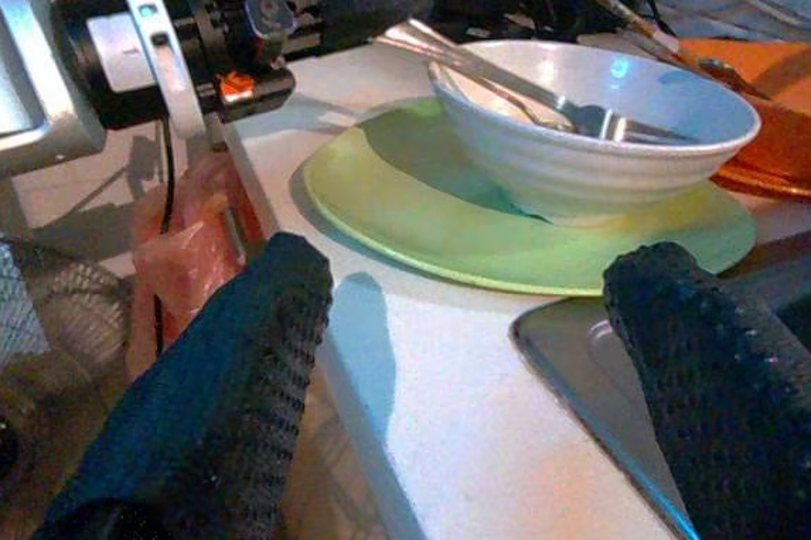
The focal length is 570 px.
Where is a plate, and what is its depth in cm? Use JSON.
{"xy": [394, 183], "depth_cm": 30.3}
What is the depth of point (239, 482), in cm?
6.3
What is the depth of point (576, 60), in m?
0.337
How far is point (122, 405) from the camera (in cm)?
6.2
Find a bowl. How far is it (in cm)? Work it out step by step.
Location: (564, 177)
Opposite edges: (448, 114), (726, 161)
Apparent size = sqrt((726 - 448)^2 + (161 - 114)^2) = 282 px
Physical size ≈ 11.8 cm
Depth = focal length * physical size / apparent size = 570 * 11.8 / 282 = 23.9 cm
